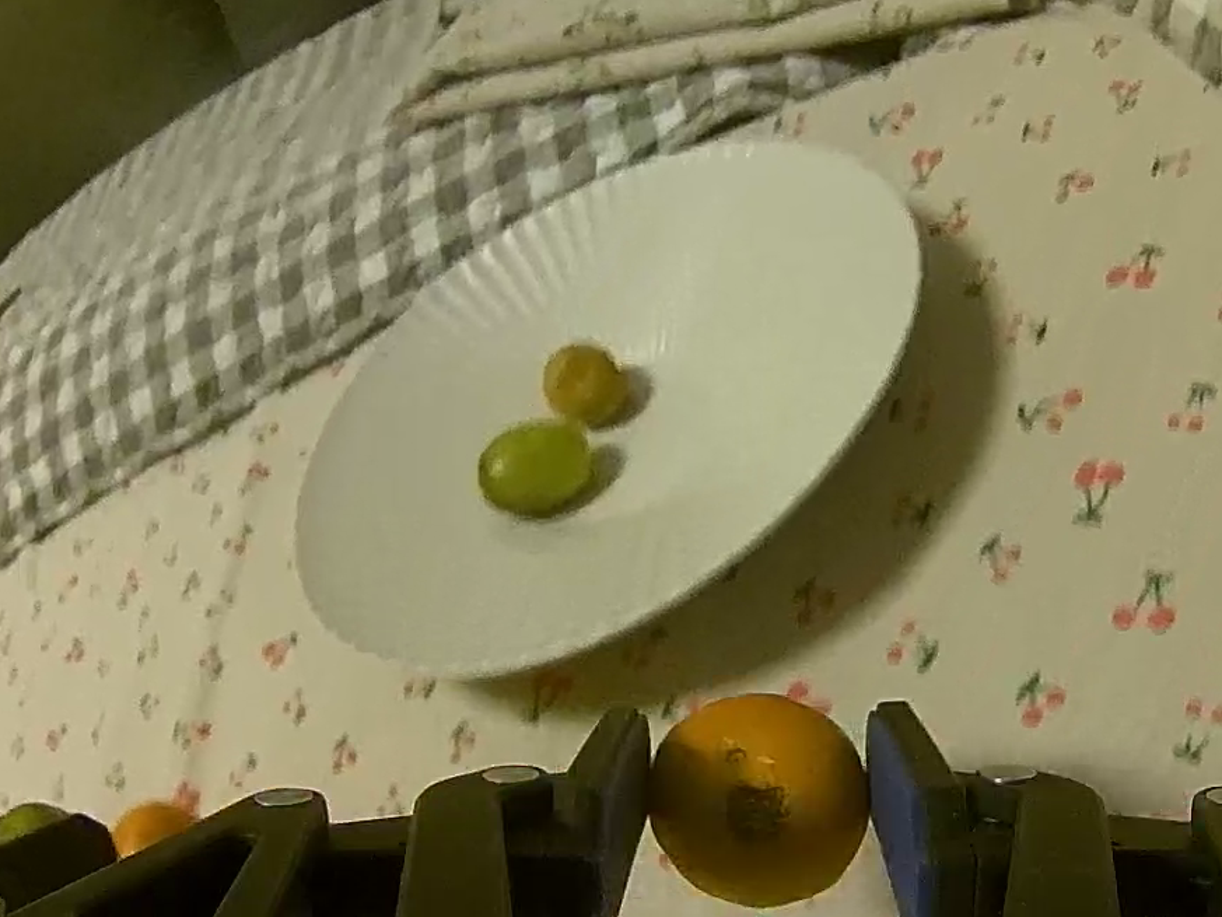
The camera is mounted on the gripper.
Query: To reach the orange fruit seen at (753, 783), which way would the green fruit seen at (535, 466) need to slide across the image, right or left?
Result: right
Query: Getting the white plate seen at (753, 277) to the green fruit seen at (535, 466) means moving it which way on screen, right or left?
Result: left
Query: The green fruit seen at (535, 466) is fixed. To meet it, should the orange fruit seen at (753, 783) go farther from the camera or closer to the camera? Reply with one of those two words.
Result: farther
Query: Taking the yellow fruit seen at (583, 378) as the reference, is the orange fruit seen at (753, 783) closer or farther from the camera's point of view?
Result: closer
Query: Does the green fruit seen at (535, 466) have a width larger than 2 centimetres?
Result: yes
